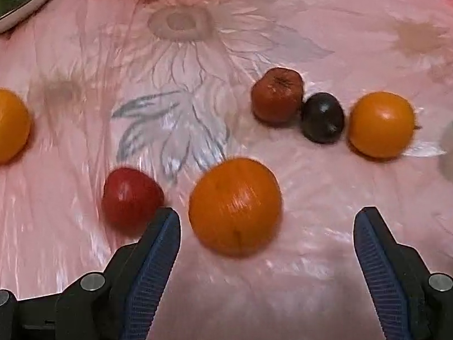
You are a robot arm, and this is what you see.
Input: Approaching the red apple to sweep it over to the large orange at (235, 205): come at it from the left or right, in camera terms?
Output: left
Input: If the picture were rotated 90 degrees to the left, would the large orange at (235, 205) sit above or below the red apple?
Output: above
